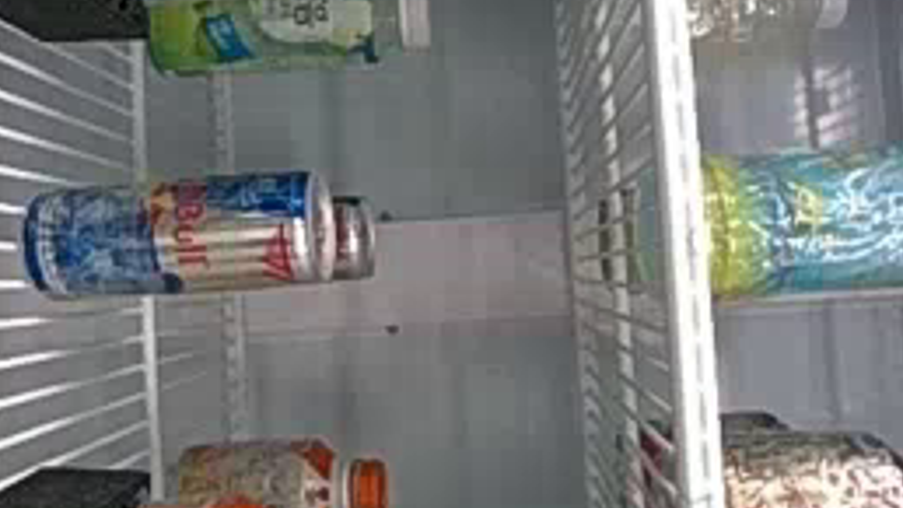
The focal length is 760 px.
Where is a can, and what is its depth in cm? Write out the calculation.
Pixel: (218, 232)
Edges: (173, 182), (181, 291)
Apparent size = sqrt((181 - 173)**2 + (291 - 182)**2) = 109 px
True size ~ 4.8 cm
Depth = focal length * true size / apparent size = 760 * 4.8 / 109 = 33.5 cm
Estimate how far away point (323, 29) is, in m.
0.462
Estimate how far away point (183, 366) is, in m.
0.571
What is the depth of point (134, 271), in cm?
33.4
